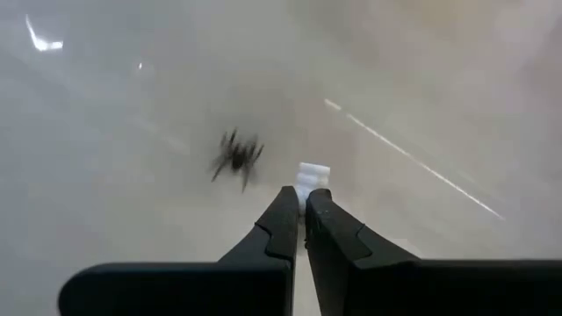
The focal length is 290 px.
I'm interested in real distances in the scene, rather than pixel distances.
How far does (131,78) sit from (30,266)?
136 millimetres

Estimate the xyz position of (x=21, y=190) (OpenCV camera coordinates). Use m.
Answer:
(-0.157, 0.019, 0.172)

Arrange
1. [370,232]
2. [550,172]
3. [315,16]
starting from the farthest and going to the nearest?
[550,172] → [315,16] → [370,232]

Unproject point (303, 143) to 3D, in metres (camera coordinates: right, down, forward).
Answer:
(0.014, -0.009, 0.175)

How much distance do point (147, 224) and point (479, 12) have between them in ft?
0.786

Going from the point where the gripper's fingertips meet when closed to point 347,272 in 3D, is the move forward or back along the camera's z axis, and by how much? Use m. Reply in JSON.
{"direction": "back", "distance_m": 0.046}

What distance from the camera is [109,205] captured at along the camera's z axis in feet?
0.575

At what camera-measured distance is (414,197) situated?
0.601ft

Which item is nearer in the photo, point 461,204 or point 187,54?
point 187,54

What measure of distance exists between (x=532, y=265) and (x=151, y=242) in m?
0.187

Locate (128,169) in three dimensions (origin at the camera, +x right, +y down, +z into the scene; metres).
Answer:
(-0.092, 0.007, 0.173)

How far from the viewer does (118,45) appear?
16.2 cm

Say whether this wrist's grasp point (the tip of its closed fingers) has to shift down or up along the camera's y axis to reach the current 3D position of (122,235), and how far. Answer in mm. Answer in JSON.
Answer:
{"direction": "down", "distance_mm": 30}

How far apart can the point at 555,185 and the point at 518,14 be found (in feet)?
0.370

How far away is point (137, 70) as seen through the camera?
16.4 centimetres

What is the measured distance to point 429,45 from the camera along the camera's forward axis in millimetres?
170

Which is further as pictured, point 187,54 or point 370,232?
point 187,54

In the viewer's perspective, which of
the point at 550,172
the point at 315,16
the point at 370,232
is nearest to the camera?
the point at 370,232

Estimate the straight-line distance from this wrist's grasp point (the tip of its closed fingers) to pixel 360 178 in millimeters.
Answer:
81

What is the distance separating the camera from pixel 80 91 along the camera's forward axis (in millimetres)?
165

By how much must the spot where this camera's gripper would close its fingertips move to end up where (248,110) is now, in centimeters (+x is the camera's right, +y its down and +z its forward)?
(-2.9, -4.7, 6.1)

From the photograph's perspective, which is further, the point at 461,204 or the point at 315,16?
the point at 461,204

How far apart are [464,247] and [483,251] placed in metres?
0.014

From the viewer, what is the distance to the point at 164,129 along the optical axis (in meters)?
0.170

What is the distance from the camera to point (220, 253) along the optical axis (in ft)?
0.600

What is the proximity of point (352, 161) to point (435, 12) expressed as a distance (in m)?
0.101

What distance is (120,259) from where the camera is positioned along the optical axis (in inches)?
7.12
